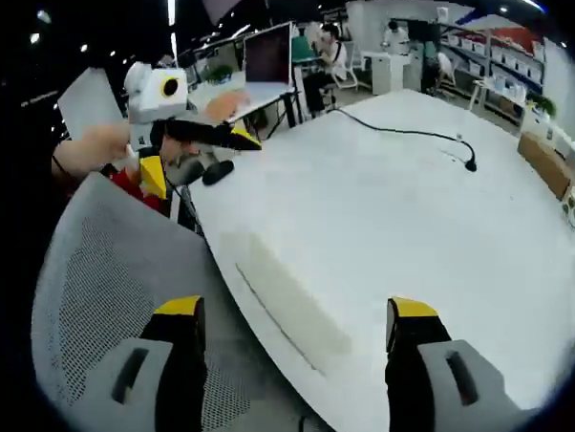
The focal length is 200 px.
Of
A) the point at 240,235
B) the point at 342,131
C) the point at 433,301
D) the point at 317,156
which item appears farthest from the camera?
the point at 342,131

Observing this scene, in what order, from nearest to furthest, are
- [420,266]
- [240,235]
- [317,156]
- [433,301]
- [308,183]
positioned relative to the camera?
[433,301] → [420,266] → [240,235] → [308,183] → [317,156]

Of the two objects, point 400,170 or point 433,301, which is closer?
point 433,301

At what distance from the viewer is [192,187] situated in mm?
562

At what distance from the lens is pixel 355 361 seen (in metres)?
0.196

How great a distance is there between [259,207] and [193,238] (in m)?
0.156

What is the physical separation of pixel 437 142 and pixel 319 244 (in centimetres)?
49.6

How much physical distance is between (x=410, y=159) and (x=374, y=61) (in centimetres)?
362.6

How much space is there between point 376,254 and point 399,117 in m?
0.600

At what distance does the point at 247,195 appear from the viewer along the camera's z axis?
469 millimetres

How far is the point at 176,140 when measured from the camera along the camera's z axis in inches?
9.56

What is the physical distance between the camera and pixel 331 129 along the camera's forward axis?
2.019ft

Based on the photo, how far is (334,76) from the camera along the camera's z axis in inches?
76.17

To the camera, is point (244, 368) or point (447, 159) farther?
point (447, 159)

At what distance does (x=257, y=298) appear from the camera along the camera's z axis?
0.960ft

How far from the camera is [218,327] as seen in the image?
0.251m

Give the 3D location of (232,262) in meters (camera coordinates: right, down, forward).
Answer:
(-0.099, 0.084, 0.350)

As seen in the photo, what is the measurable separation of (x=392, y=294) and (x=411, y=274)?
45mm

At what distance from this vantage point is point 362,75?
9.625 feet

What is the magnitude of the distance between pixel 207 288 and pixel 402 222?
356 millimetres

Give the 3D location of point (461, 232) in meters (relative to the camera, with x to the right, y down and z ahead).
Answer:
(0.317, 0.033, 0.266)

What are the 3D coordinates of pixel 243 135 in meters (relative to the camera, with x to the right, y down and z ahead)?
(-0.063, -0.114, 0.267)

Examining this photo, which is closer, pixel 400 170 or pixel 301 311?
pixel 301 311
